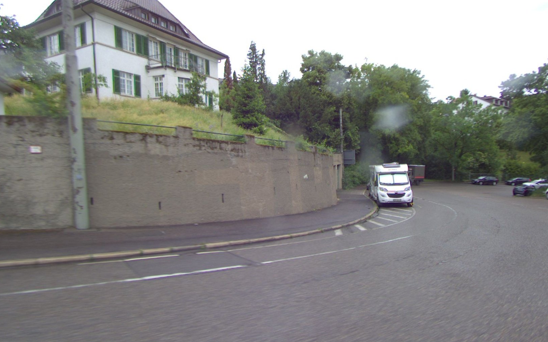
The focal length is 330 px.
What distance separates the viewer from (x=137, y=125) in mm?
12846

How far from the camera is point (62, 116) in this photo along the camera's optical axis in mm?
9295

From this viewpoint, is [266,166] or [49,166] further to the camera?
[266,166]

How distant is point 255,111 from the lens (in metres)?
21.3

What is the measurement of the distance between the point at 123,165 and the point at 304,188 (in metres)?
9.20

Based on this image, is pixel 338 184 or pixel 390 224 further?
pixel 338 184

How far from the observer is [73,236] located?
8.13 m

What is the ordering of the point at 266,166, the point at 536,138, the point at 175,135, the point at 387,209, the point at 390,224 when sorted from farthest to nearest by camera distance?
the point at 536,138
the point at 387,209
the point at 266,166
the point at 390,224
the point at 175,135

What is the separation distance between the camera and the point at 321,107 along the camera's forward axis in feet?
144

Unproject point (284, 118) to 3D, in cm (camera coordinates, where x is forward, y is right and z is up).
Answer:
(4235, 133, 644)

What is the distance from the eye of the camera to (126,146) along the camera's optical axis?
403 inches

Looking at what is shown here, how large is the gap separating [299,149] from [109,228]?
9965mm

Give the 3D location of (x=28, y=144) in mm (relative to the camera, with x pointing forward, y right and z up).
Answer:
(8870, -6611, 683)

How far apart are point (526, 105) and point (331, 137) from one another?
18.8 meters

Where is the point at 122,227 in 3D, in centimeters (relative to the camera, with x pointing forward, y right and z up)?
(947, -435, -156)

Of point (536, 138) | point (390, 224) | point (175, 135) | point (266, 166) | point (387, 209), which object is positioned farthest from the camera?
point (536, 138)

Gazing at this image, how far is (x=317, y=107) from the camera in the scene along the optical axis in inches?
1688

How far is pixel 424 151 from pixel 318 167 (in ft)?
180

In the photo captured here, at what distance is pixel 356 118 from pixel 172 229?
49.6 m

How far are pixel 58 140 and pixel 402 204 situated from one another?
57.8 ft

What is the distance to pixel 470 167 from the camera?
66919mm

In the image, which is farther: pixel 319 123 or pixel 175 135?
pixel 319 123

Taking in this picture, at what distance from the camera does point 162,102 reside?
1867cm
